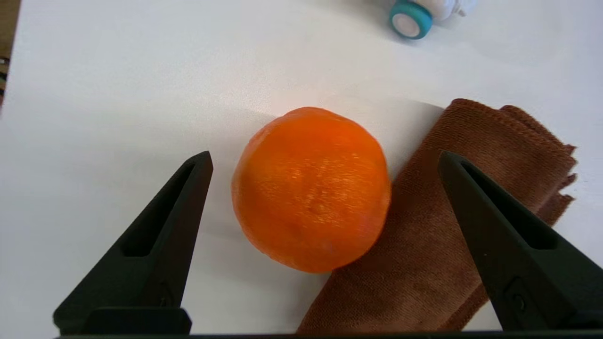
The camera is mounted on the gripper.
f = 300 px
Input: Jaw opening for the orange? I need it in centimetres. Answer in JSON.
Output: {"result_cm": 6.5}
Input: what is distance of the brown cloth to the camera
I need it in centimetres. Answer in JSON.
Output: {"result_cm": 15.8}
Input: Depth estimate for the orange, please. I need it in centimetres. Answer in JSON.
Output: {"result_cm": 11.3}
